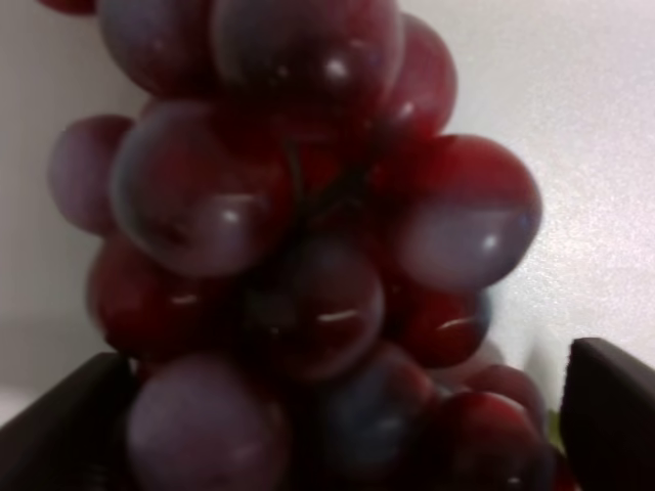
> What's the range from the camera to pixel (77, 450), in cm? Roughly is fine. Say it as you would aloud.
ten centimetres
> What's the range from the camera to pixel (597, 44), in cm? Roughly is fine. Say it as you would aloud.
twelve centimetres
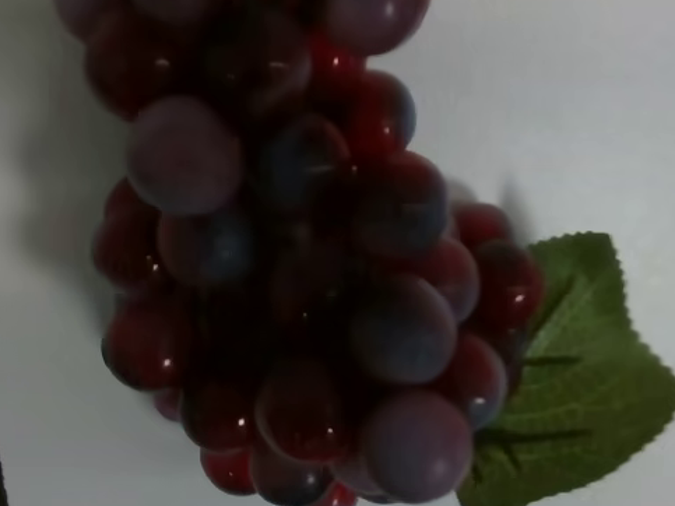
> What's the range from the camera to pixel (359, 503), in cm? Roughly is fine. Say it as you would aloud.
twenty-three centimetres
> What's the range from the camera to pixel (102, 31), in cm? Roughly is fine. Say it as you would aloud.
fourteen centimetres
